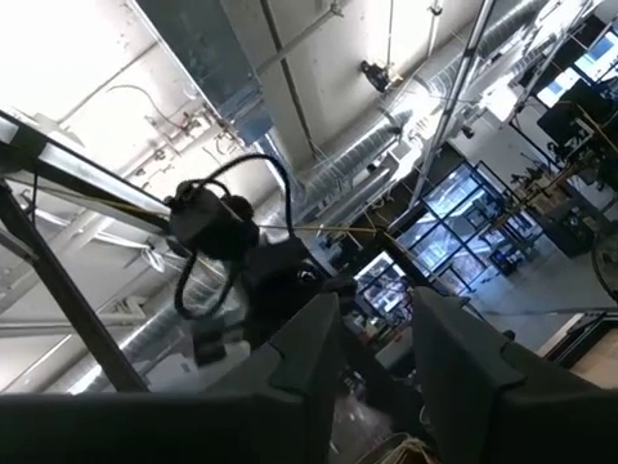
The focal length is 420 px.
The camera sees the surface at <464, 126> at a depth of 5.1m.
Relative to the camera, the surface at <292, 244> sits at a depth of 0.4m.
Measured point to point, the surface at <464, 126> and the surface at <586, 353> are 4.9m apart.
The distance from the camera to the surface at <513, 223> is 4.6m.
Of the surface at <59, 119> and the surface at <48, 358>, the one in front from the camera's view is the surface at <59, 119>.
